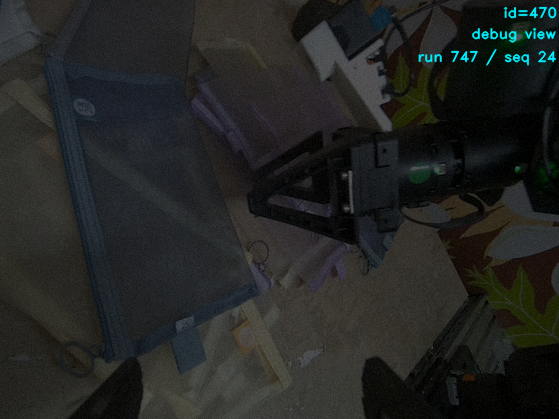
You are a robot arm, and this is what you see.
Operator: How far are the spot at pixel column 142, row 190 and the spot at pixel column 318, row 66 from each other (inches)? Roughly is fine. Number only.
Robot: 6
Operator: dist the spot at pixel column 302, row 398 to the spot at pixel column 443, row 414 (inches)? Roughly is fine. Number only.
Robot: 9
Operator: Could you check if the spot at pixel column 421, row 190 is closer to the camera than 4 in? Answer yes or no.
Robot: no
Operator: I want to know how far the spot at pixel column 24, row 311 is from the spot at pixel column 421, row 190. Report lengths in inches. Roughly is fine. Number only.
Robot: 11
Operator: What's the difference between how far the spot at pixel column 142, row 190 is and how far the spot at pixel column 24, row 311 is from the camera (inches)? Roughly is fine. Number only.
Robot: 2
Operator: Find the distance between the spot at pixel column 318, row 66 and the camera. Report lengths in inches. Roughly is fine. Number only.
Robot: 8
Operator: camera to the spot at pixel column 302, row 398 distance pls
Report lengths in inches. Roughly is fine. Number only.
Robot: 11
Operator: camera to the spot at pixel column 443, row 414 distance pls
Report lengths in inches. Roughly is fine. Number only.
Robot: 16
